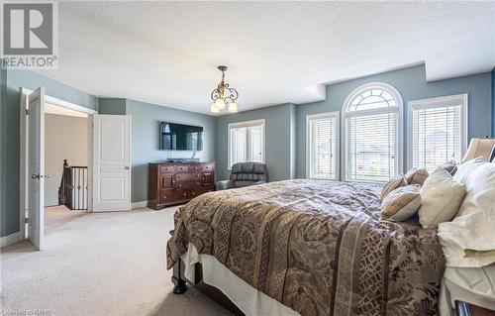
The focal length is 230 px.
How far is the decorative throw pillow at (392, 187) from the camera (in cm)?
195.2
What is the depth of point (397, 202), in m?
1.314
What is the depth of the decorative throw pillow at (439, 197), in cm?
120.6
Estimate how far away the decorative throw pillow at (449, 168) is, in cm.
195.7
